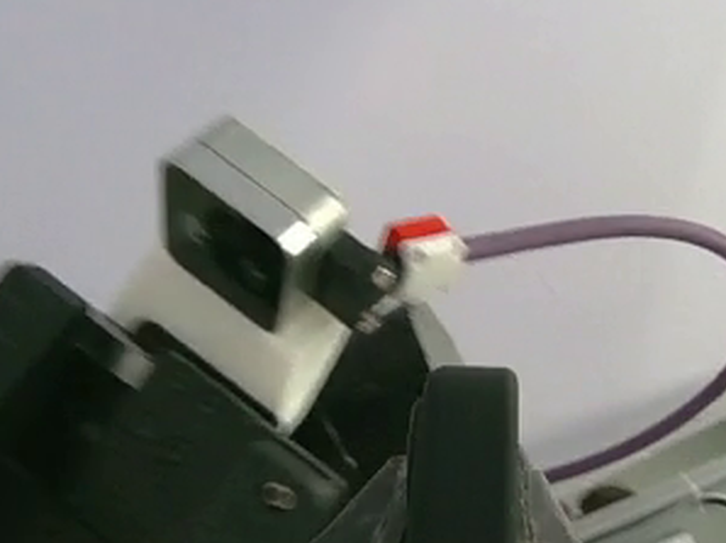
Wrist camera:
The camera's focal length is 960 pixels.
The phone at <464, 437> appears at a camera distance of 11.3 centimeters.
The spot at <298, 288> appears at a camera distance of 24.5 centimeters.
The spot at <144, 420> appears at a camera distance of 25.4 centimeters.
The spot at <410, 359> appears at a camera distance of 30.5 centimeters.
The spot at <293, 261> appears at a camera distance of 23.5 centimeters.
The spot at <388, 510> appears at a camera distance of 11.6 centimeters.
